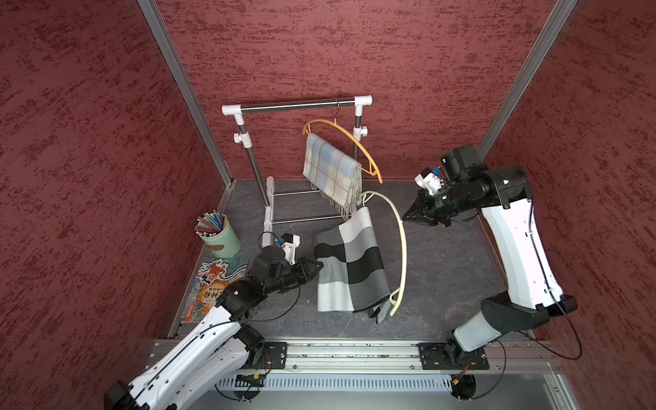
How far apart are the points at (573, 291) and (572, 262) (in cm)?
8.4
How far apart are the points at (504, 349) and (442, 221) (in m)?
0.456
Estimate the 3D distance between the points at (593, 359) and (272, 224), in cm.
106.9
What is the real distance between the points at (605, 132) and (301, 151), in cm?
98.6
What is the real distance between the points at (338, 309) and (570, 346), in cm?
68.0
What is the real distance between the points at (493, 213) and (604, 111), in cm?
50.8
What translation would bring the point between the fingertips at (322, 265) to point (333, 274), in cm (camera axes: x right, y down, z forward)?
3.4, 2.5, -0.7
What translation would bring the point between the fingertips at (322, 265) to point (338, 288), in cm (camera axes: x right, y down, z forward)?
4.9, 6.0, -2.4
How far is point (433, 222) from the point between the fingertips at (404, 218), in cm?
8.4
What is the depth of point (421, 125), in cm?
103.5
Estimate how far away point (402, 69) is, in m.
0.858
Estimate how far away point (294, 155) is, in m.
1.158
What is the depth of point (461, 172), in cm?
50.5
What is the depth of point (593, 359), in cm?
64.8
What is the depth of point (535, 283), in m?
0.407
